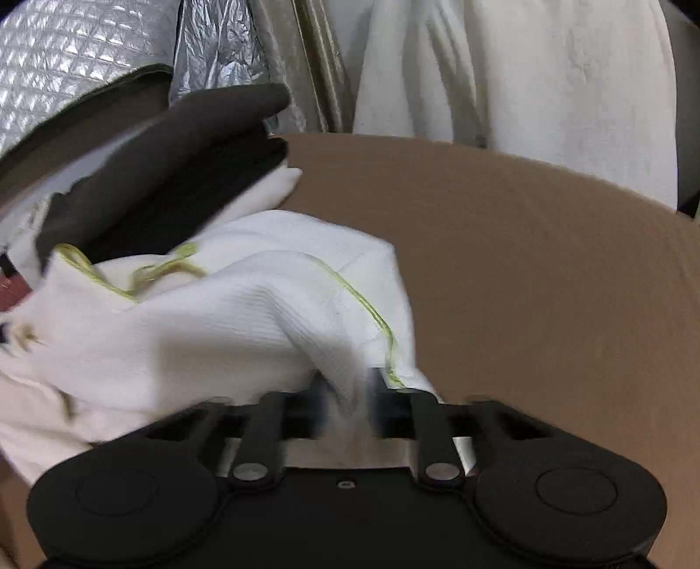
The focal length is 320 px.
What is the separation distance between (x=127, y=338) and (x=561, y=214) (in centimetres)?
41.2

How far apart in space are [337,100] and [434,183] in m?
0.86

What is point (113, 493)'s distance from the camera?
0.04m

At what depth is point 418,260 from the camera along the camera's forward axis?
29.1cm

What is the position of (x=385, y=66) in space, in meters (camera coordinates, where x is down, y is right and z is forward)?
(-0.596, 0.109, 0.656)

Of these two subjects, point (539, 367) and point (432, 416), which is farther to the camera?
point (539, 367)

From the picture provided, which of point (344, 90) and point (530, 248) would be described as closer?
point (530, 248)

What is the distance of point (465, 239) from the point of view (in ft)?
0.98

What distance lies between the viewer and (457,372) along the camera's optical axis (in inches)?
7.89

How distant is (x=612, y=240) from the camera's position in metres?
0.26

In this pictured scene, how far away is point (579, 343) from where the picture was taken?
19.0 centimetres

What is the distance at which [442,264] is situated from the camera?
0.28 metres

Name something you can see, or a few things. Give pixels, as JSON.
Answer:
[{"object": "yellow-green stitched hem", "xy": [374, 313]}]

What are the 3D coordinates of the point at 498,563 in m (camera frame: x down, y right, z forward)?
(0.039, 0.023, 0.033)

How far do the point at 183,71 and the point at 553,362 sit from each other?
1218 mm

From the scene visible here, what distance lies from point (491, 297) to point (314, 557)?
0.24 m

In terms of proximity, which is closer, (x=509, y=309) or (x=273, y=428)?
(x=273, y=428)

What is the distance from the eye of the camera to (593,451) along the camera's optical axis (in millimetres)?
52
